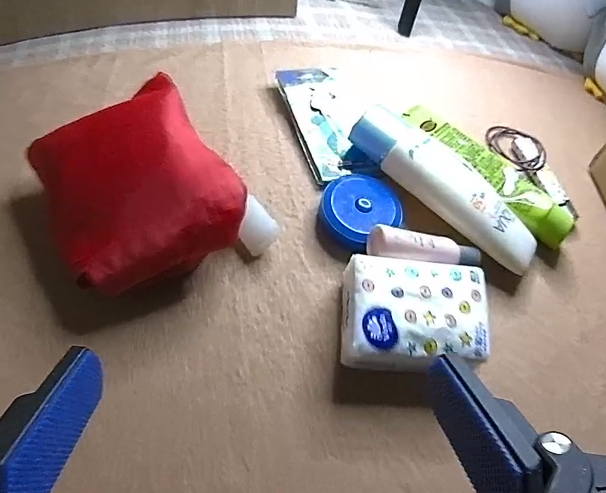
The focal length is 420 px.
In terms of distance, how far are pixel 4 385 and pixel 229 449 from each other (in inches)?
4.91

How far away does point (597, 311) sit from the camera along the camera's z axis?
249 mm

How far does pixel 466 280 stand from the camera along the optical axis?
0.214 m

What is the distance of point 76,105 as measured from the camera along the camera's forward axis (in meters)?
0.280

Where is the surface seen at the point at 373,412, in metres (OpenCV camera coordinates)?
(0.037, 0.084, 0.201)

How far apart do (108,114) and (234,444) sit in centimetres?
18.8

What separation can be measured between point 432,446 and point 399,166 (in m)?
0.163

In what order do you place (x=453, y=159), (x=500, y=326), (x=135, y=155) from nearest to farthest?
(x=135, y=155), (x=500, y=326), (x=453, y=159)

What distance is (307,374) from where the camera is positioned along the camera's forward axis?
207 mm

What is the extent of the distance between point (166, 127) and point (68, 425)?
6.51 inches

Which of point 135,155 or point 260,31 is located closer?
point 135,155

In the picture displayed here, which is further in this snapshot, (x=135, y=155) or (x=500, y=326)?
(x=500, y=326)

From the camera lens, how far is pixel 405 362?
19.8 cm

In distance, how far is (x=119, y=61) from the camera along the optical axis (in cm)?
31.1

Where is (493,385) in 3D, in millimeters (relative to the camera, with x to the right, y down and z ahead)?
(110, 79, 215)

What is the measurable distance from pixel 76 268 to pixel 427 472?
20.5 centimetres

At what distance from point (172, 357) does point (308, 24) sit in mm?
334

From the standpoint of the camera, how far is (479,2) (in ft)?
1.586

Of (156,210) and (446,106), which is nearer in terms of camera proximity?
(156,210)

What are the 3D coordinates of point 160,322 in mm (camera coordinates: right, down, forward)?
(-74, 40, 209)

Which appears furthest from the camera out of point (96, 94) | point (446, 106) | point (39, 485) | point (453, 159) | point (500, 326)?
point (446, 106)

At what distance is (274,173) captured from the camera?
26.9 centimetres

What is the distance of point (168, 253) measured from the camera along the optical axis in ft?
0.641
